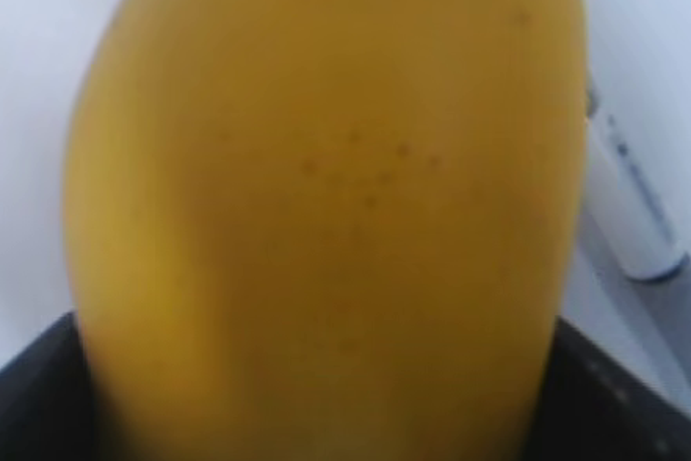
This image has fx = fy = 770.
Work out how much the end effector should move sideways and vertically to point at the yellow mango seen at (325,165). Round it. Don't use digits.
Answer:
Right by zero centimetres, then up by five centimetres.
